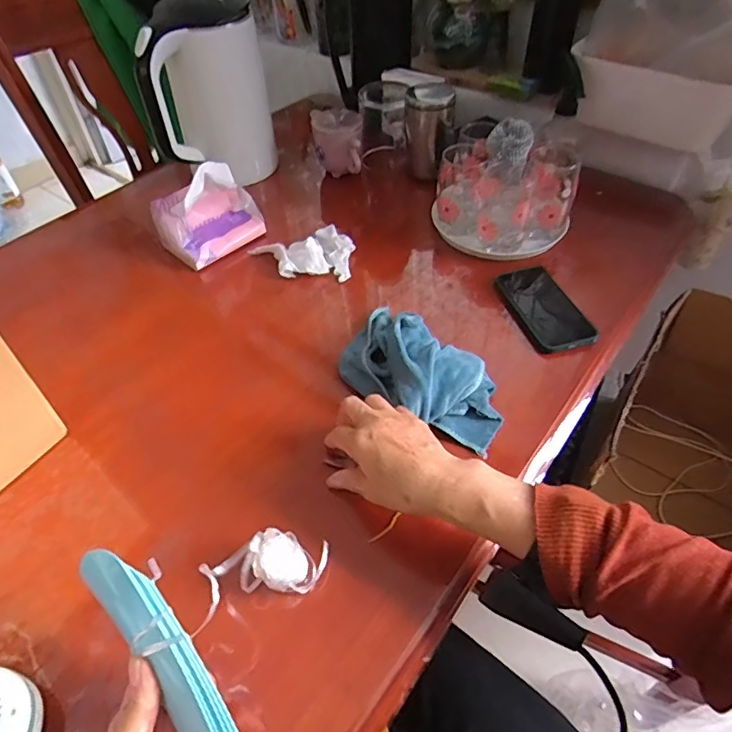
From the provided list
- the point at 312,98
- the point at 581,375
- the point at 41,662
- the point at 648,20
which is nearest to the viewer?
the point at 41,662

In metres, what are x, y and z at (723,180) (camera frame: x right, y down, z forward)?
(0.550, -0.285, 0.796)

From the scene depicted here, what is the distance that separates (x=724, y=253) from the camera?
0.857 m

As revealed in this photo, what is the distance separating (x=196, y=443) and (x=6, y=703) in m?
0.243

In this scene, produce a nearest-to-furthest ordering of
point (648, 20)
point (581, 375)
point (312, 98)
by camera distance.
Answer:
point (581, 375) → point (648, 20) → point (312, 98)

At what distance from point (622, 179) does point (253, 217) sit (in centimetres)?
57.6

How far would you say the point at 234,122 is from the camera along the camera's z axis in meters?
0.790

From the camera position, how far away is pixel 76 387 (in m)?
0.578

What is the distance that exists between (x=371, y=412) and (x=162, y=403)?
0.836 feet

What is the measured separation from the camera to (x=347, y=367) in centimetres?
56.1

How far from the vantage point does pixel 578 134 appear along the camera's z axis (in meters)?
0.787

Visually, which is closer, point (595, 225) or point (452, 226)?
point (452, 226)

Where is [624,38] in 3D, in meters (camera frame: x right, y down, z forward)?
(0.368, -0.466, 0.736)

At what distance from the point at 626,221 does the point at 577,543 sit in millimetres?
649

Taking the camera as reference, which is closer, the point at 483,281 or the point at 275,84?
the point at 483,281

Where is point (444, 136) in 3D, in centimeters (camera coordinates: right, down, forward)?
(11.4, -33.5, 75.3)

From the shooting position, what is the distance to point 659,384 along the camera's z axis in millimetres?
791

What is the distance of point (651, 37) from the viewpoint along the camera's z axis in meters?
0.699

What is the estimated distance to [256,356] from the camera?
0.602 metres

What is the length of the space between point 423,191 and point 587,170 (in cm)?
26.4

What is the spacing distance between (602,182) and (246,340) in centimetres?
61.7

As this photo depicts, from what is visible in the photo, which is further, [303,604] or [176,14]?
[176,14]

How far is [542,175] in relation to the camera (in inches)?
27.88
